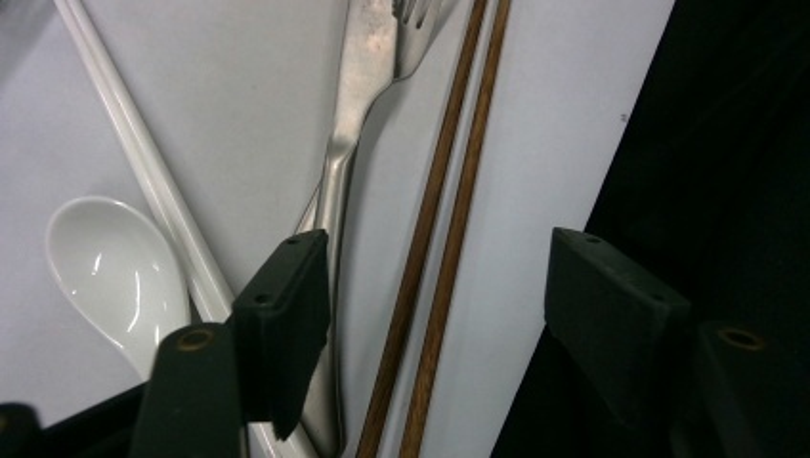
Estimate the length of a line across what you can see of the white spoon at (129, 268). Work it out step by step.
True span ≈ 4.1 cm
Edges: (83, 312), (163, 238)
Span in the image = √((163 - 83)² + (312 - 238)²) = 109 px
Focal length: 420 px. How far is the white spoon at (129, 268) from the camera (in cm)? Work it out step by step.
Depth = focal length × true span / span in the image = 420 × 4.1 / 109 = 15.8 cm
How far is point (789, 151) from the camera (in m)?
0.184
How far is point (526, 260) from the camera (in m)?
0.159
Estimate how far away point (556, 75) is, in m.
0.170
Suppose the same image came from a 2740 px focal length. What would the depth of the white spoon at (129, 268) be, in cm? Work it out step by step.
Depth = focal length × true span / span in the image = 2740 × 4.1 / 109 = 103.1 cm
